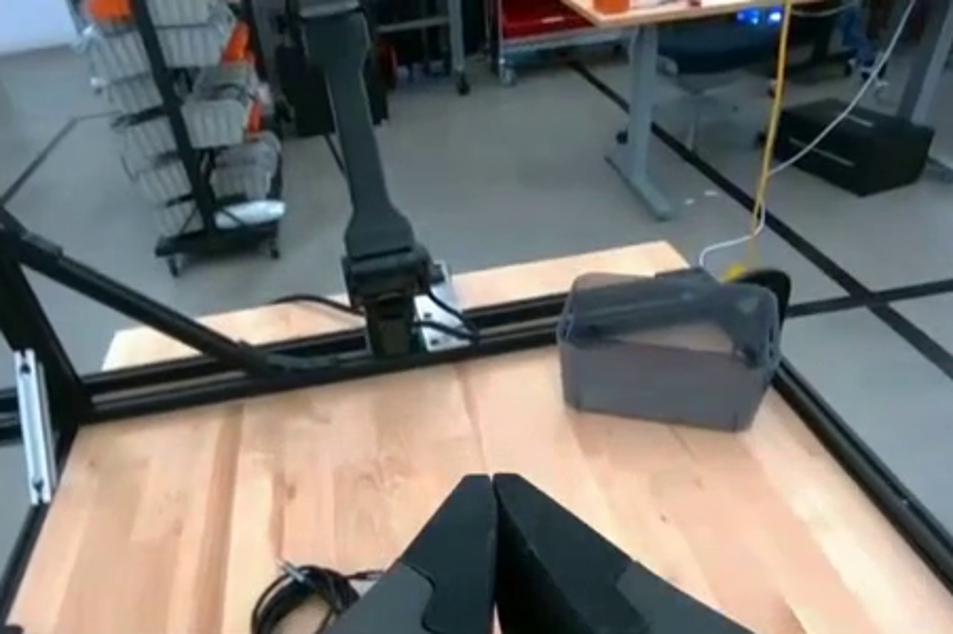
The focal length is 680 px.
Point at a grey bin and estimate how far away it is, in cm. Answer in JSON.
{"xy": [702, 318], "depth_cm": 64.8}
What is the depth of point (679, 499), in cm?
56.4
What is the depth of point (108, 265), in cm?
270.1
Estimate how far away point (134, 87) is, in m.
2.37
